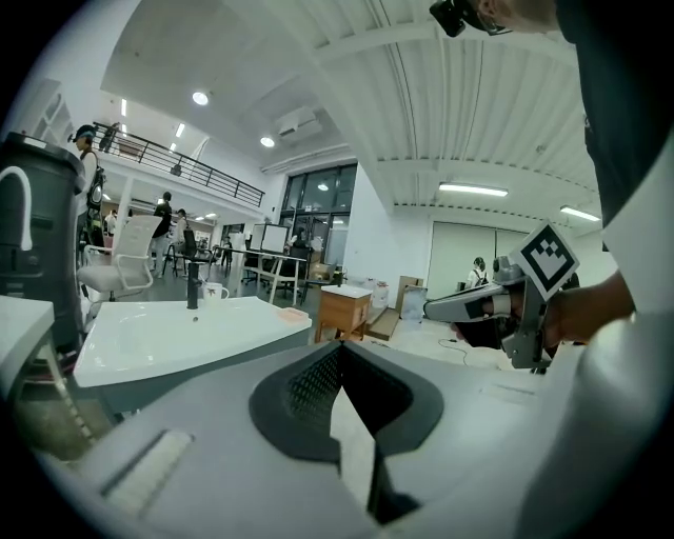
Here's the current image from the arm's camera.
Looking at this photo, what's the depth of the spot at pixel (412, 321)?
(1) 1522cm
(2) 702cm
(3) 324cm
3
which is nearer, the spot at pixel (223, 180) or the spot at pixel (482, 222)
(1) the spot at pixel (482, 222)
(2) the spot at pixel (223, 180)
1
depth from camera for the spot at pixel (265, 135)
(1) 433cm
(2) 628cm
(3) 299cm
1
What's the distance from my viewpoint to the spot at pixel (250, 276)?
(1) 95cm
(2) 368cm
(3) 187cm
2
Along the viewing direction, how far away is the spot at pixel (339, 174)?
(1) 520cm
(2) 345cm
1
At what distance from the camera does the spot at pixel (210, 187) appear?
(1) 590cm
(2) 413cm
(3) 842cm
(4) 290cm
2
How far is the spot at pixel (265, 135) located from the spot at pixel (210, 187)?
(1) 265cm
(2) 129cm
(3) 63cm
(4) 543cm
1
